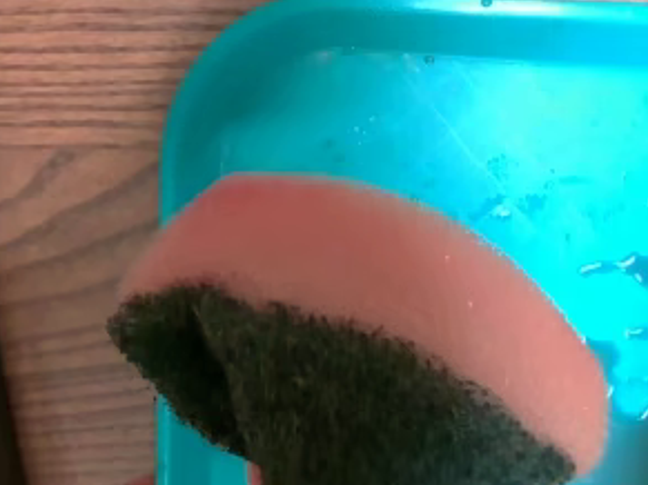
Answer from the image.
Between the spot at pixel (390, 388) and the spot at pixel (70, 426), which is further from where the shot was taken?
The spot at pixel (70, 426)
What's the depth to the spot at pixel (588, 14)?
Around 18.7 cm
How far off is the spot at pixel (112, 36) from whoever took this picture?
Around 20.9 cm
